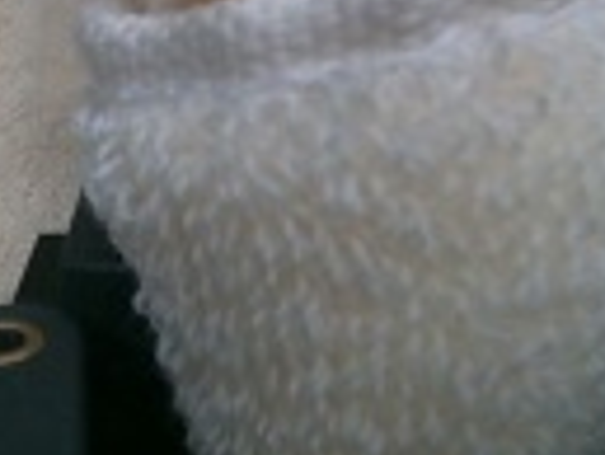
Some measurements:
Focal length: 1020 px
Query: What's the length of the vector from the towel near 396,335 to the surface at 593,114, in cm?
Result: about 2.0 cm
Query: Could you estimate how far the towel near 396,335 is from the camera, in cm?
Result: about 7.2 cm
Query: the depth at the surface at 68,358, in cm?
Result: about 7.2 cm
